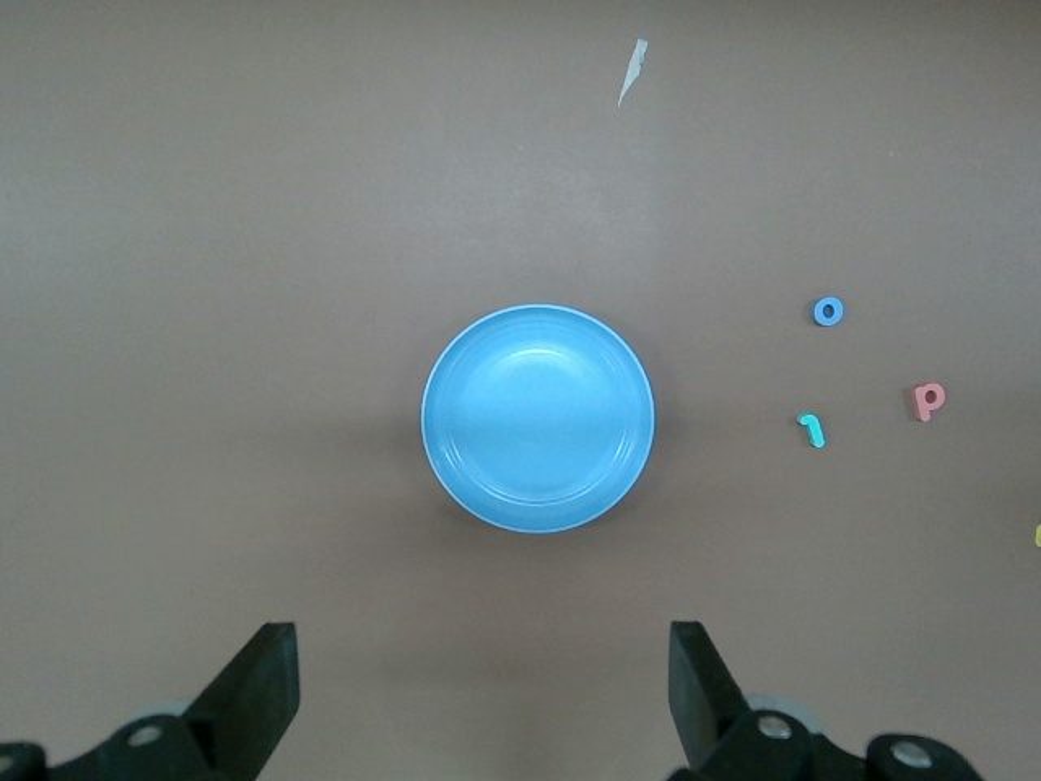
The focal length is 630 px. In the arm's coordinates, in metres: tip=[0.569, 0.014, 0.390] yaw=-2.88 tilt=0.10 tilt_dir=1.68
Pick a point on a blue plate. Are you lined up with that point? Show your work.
Blue plate: at (537, 417)
Going straight down, the gripper lands at: (520, 386)
Offset right in the picture ≈ 0.014 m
Offset up in the picture ≈ -0.029 m
Picture right, in the arm's axes = (cos(yaw), sin(yaw)) = (cos(-2.88), sin(-2.88)) = (-0.966, -0.259)
Picture up, in the arm's axes = (-sin(yaw), cos(yaw)) = (0.259, -0.966)
Move = offset right * picture right + offset up * picture up = 0.014 * (-0.966, -0.259) + (-0.029) * (0.259, -0.966) = (-0.021, 0.024) m
Target = tip + move = (0.569, 0.014) + (-0.021, 0.024) = (0.548, 0.038) m
Length of the move = sqrt((-0.021)^2 + 0.024^2) = 0.032 m
Lined up (within 0.02 m)? 0.032 >= 0.02, so no
